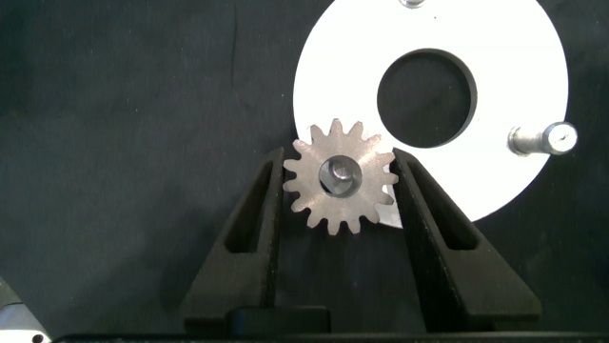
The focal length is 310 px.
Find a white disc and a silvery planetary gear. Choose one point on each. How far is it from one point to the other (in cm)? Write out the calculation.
White disc: at (515, 57), depth ~ 15.5 cm
Silvery planetary gear: at (340, 178), depth ~ 11.4 cm
Difference in the image plane ~ 11.1 cm
Depth difference = 15.5 - 11.4 = 4.1 cm
Straight-line distance = sqrt(difference in the image plane**2 + depth difference**2) = sqrt(11.1**2 + 4.1**2) = 11.8 cm
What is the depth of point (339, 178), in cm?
11.4
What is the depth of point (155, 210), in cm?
18.4
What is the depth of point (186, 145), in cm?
17.8
